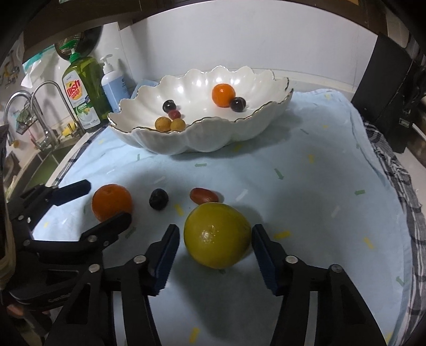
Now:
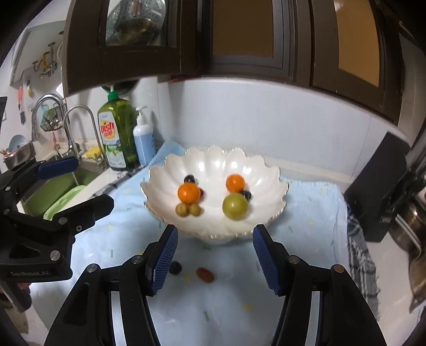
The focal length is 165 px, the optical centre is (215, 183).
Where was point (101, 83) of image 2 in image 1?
[59, 31]
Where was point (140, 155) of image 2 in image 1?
[113, 104]
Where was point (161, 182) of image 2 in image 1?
[135, 113]
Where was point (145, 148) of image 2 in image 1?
[116, 94]
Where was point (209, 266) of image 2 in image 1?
[209, 186]
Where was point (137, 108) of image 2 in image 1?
[101, 58]
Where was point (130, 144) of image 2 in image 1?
[100, 95]
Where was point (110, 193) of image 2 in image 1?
[84, 151]
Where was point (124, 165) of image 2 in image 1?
[98, 121]
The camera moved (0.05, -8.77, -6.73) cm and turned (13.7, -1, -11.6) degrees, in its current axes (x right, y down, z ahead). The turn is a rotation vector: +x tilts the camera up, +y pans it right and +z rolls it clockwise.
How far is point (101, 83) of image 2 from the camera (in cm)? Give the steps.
Match in image 1: (59, 31)
Lens distortion: too large to triangulate
Depth by eye: about 19.0 cm
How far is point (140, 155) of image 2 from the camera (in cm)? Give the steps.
Match in image 1: (113, 104)
Lens distortion: too large to triangulate
Depth by eye: about 45.5 cm
